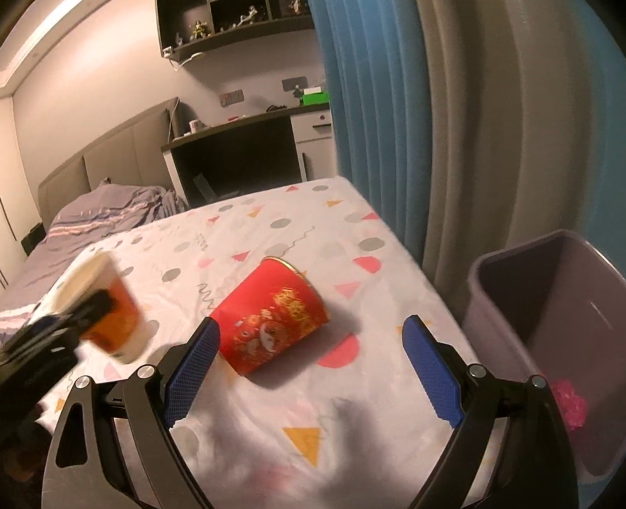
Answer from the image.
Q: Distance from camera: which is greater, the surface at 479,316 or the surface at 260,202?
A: The surface at 260,202.
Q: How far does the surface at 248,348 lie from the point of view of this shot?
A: 15.9 cm.
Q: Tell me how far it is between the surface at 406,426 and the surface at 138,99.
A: 222.4 cm.
